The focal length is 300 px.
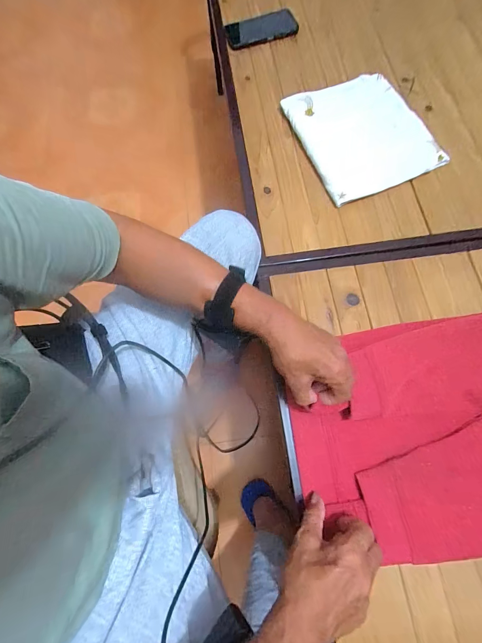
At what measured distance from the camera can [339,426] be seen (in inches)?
16.98

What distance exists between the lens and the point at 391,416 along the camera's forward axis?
0.430 metres

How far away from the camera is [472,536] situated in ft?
1.271

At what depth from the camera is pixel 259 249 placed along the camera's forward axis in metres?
0.498

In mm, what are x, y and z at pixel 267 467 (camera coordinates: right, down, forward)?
(69, 373, 760)

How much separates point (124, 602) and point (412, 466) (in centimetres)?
39.9

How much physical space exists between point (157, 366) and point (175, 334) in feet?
0.178

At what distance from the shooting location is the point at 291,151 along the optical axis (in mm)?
579

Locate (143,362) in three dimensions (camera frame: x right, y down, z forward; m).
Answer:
(-0.140, 0.058, 0.429)

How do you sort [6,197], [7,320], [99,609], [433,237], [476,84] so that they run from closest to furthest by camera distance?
[6,197]
[7,320]
[99,609]
[433,237]
[476,84]

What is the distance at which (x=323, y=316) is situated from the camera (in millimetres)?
490

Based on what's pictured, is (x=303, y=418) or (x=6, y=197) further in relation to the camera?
(x=303, y=418)

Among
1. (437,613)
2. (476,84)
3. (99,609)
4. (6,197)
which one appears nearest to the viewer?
(6,197)

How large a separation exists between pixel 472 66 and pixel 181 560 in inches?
48.96

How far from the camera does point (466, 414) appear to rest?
43.0 cm

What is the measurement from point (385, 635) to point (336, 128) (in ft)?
2.600

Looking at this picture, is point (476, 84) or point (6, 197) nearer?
point (6, 197)

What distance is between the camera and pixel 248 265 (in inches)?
19.31

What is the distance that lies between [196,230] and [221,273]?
0.153 metres

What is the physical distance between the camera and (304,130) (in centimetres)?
59.6

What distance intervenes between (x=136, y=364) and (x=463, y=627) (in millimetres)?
537

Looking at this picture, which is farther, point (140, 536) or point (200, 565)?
point (200, 565)

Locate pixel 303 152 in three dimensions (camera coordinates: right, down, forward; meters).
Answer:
(0.123, -0.330, 0.582)
